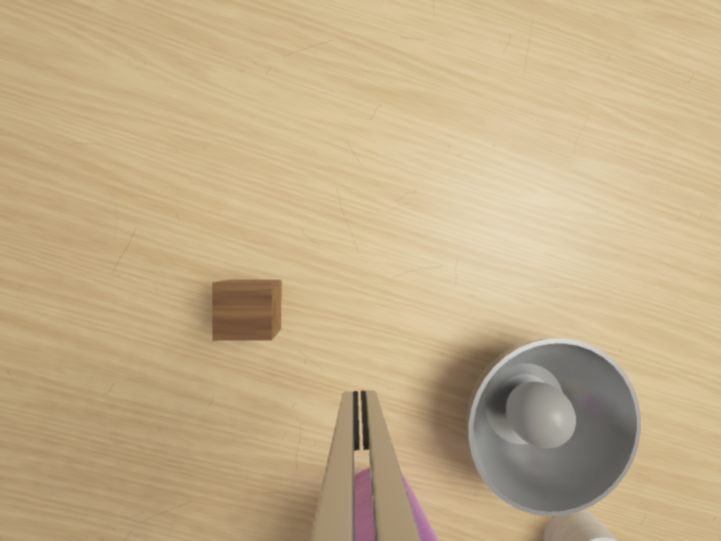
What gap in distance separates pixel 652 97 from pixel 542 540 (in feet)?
1.164

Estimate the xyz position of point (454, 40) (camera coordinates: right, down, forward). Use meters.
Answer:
(0.070, -0.171, 0.255)

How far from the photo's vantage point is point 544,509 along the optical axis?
22.4 centimetres

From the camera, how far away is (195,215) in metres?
0.246

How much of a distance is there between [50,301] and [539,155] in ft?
1.216

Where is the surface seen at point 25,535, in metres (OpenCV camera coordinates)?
(-0.237, 0.188, 0.243)

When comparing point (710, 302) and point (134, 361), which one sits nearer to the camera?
point (134, 361)

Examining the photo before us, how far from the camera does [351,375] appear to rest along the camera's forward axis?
0.255 meters

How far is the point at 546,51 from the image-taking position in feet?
0.851

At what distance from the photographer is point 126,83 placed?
241 millimetres

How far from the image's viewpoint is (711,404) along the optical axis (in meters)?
0.274

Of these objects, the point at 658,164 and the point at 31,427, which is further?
the point at 658,164

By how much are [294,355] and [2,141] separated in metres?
0.250

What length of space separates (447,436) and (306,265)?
0.549ft

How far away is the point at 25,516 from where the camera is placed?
243mm

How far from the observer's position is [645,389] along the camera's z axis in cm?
27.0
